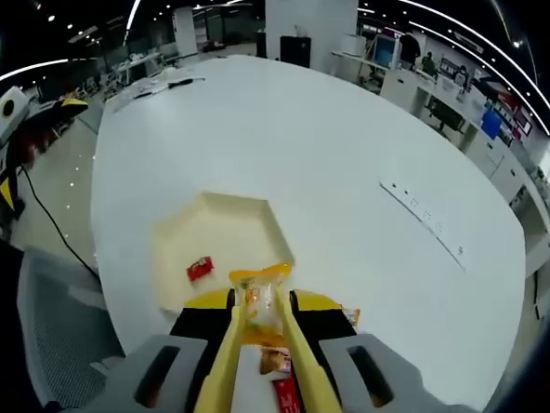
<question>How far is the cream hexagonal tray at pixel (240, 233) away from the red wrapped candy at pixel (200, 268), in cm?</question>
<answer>8.5 centimetres</answer>
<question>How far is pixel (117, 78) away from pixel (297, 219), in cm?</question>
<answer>602.4 centimetres</answer>
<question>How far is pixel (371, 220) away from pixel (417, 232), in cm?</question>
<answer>11.4 centimetres</answer>
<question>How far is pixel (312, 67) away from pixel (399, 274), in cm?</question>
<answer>285.8 centimetres</answer>
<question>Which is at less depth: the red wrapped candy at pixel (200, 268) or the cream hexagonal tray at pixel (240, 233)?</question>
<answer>The red wrapped candy</answer>
